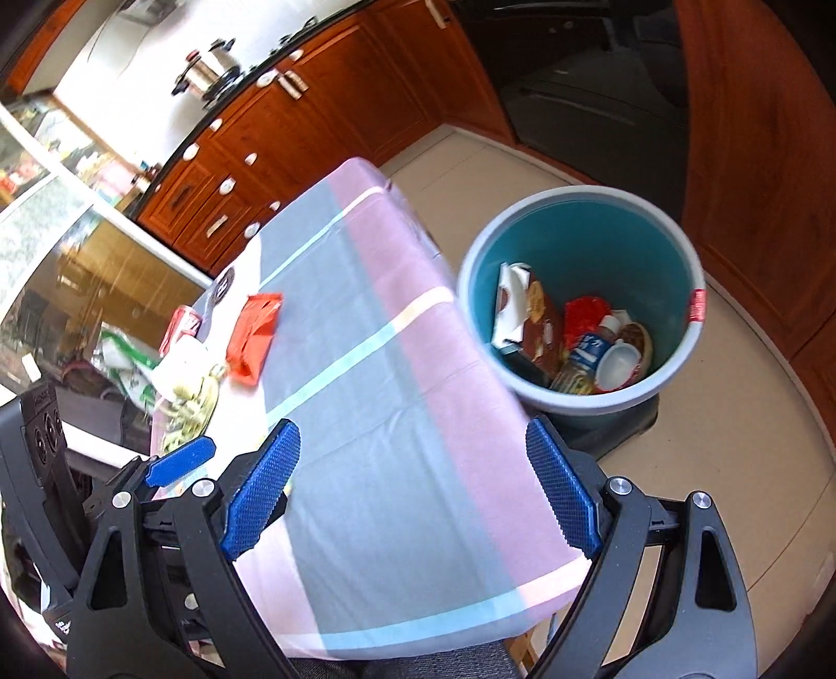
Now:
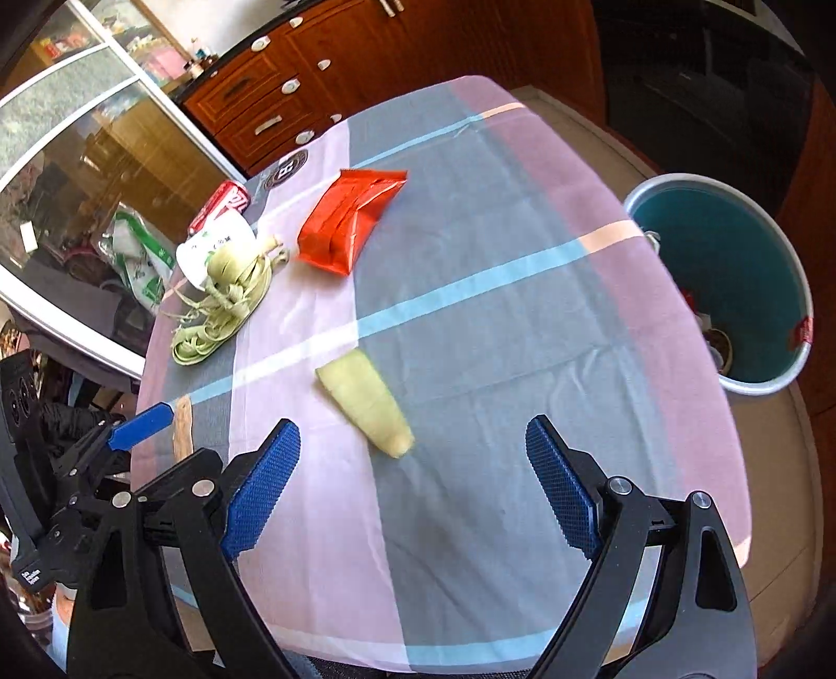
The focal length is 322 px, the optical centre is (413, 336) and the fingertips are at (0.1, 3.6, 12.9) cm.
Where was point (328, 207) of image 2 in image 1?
[238, 332]
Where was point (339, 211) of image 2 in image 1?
[244, 336]
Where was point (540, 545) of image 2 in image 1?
[377, 557]
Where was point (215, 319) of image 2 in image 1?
[187, 425]
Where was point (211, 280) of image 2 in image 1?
[177, 398]
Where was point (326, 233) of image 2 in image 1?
[238, 354]
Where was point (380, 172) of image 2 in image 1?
[268, 294]
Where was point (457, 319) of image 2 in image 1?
[315, 406]
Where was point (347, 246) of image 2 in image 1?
[251, 362]
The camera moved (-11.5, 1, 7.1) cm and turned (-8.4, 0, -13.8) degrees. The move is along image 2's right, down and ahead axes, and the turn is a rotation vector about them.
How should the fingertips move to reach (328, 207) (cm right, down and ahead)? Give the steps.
Match in image 1: (238, 332)
Lens distortion: too large to triangulate
Depth by eye: about 24.8 cm
Right of the camera: about -7.1 cm
Down from the camera: about -10.8 cm
From the fingertips = (right, down, depth) - fingertips = (-7.1, -10.8, 24.8) - (0.1, 3.6, 12.9) = (-7.2, -14.4, 11.9) cm
Would closing now pinch that exact spot? no
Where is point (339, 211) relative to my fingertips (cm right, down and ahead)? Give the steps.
Match in image 1: (244, 336)
Lens distortion: too large to triangulate
Depth by eye: about 23.7 cm
Right of the camera: about -5.8 cm
Down from the camera: about -9.9 cm
From the fingertips = (right, down, depth) - fingertips = (-5.8, -9.9, 23.7) - (0.1, 3.6, 12.9) = (-5.9, -13.5, 10.8) cm
Would closing now pinch that exact spot? no
